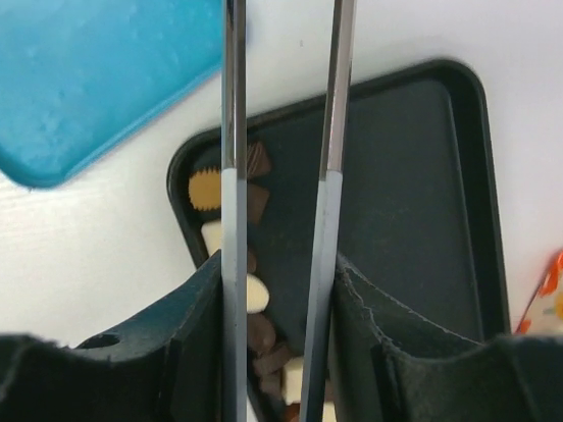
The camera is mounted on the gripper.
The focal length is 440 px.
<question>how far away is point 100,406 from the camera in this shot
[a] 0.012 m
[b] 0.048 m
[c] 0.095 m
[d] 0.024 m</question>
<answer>[b]</answer>
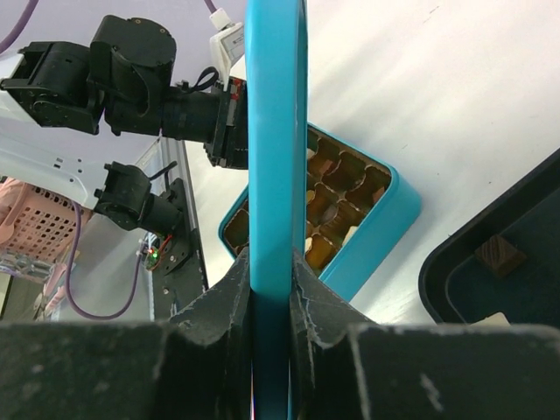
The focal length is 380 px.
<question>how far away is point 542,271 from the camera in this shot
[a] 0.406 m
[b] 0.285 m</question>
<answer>[b]</answer>
